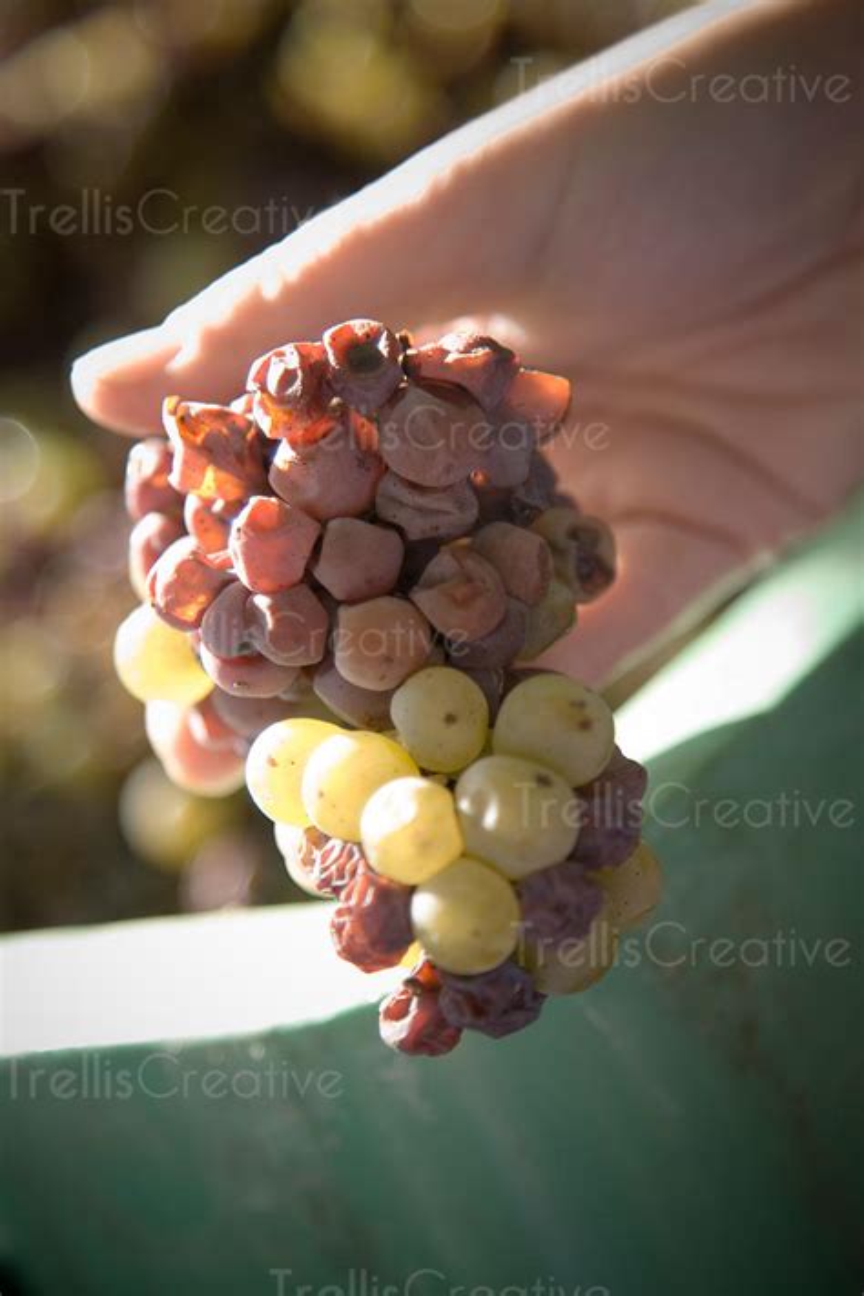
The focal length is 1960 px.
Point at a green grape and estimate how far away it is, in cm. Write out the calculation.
Position in the image: (516, 813)
Edge pixels: (460, 777), (569, 852)
Span in the image = sqrt((569 - 460)^2 + (852 - 777)^2) = 132 px
Actual span ≈ 1.6 cm
Distance from the camera = focal length * actual span / span in the image = 1960 * 1.6 / 132 = 23.8 cm
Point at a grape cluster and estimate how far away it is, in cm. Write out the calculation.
Position in the image: (394, 664)
Edge pixels: (279, 347), (525, 1025)
Span in the image = sqrt((525 - 279)^2 + (1025 - 347)^2) = 721 px
Actual span ≈ 9.0 cm
Distance from the camera = focal length * actual span / span in the image = 1960 * 9.0 / 721 = 24.5 cm
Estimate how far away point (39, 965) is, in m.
0.306
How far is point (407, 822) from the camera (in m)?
0.232
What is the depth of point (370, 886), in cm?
23.7
